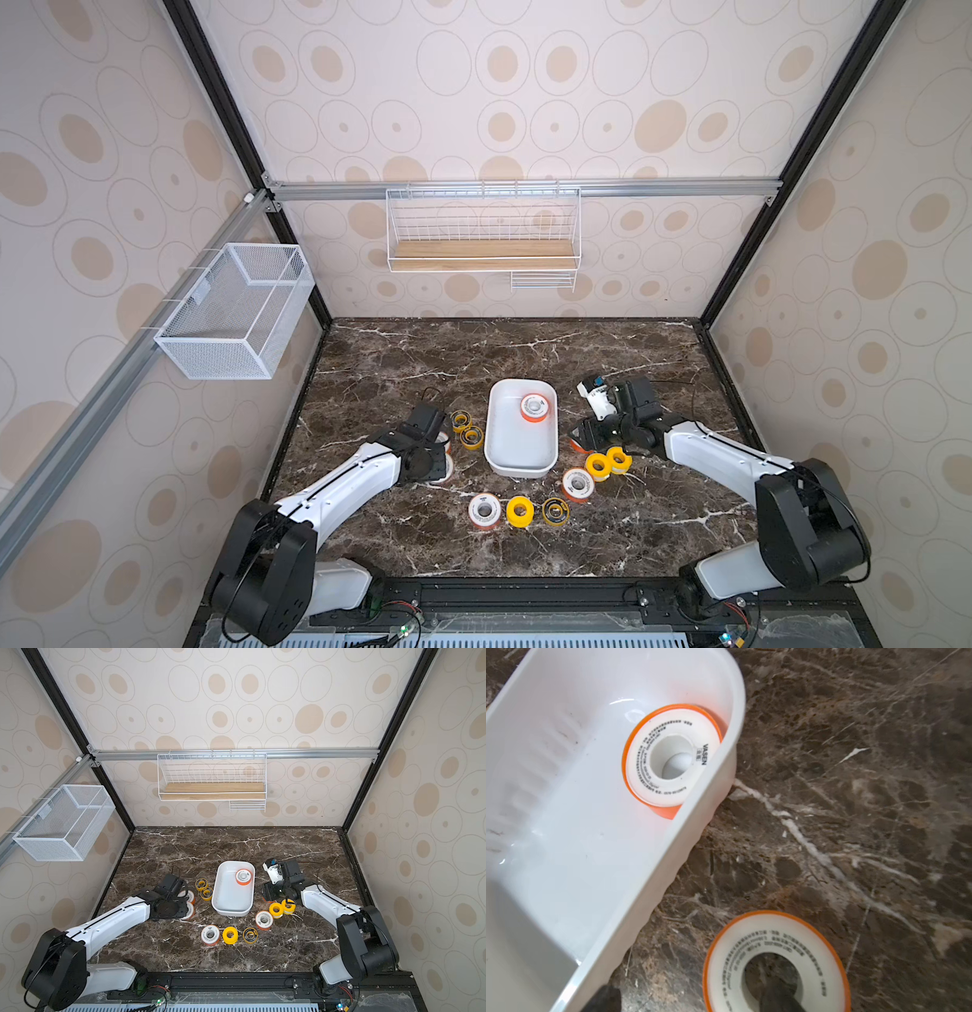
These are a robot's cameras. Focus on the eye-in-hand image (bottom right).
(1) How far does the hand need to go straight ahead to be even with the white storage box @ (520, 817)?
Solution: 14.3cm
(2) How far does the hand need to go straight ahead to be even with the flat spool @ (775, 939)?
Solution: 4.3cm
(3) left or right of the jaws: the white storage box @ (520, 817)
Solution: left
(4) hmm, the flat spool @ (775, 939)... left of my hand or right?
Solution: right
